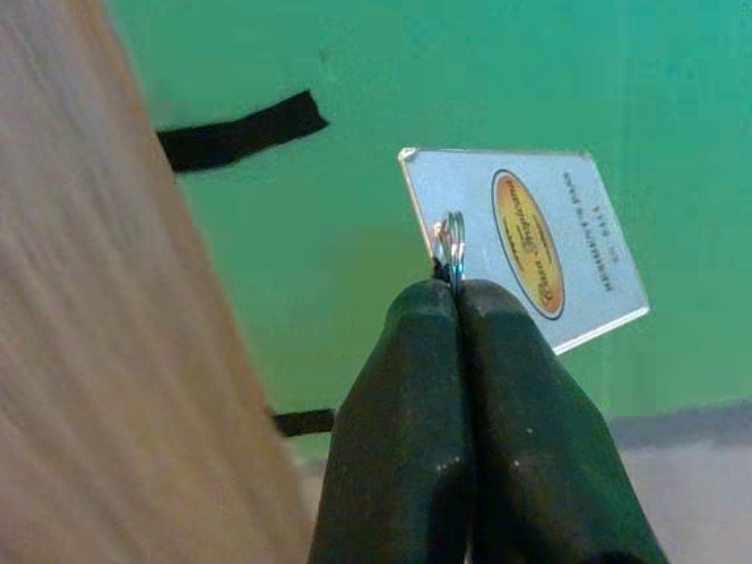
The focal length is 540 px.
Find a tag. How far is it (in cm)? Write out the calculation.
Location: (544, 237)
Edge pixels: (490, 151), (566, 349)
Apparent span = √((566 − 490)² + (349 − 151)²) = 212 px
True span ≈ 5.5 cm
Depth = focal length × true span ÷ apparent span = 540 × 5.5 ÷ 212 = 14.0 cm
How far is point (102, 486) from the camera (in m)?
0.55
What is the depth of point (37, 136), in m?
0.37
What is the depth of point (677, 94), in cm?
19.9
